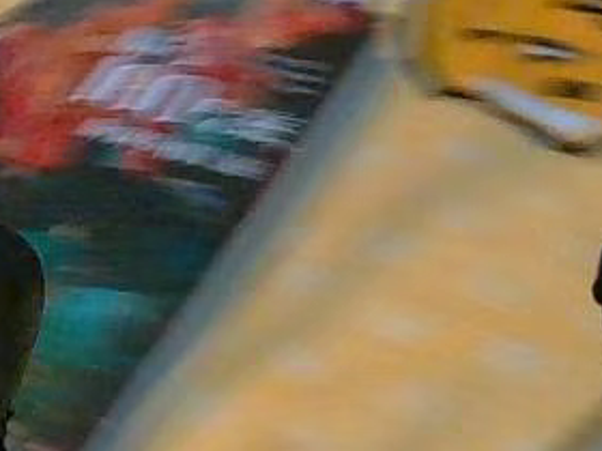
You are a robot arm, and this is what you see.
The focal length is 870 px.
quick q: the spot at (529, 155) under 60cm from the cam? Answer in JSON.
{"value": true}
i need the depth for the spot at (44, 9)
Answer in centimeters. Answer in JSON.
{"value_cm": 33.5}
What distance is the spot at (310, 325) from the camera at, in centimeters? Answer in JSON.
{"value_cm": 23.5}
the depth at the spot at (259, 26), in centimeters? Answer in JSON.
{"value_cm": 31.2}
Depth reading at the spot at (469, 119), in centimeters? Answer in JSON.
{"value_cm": 29.1}
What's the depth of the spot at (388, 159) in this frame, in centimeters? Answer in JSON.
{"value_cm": 27.8}
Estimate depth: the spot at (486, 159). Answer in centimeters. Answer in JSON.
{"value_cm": 27.7}
